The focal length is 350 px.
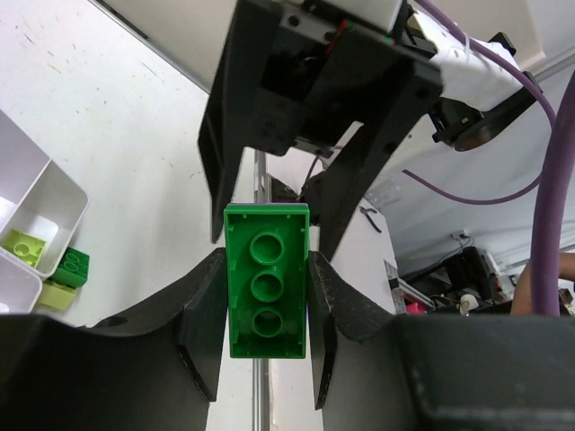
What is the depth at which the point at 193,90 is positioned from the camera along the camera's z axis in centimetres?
68.5

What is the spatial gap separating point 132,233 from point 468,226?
8.385ft

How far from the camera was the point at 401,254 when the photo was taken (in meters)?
2.828

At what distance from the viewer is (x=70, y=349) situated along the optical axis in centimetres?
4.2

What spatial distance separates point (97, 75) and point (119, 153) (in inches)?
5.18

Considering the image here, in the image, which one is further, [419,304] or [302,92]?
[419,304]

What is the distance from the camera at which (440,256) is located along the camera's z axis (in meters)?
2.757

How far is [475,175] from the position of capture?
1217mm

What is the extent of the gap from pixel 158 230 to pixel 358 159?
1.145 ft

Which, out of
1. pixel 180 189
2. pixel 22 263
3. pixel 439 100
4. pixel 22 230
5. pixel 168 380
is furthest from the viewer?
pixel 180 189

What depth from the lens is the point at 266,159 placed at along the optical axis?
0.777 m

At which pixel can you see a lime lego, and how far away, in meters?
(27, 247), 0.326 meters

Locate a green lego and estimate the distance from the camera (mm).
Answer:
(267, 280), 140 mm

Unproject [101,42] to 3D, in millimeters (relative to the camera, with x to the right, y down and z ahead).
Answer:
(-282, -277, 548)

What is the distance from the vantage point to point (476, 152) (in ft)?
3.667

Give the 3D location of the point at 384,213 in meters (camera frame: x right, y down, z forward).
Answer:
(0.385, -0.021, 1.313)

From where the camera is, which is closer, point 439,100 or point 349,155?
point 349,155

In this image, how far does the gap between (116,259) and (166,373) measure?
1.278 feet

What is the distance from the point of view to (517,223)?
2.477 meters
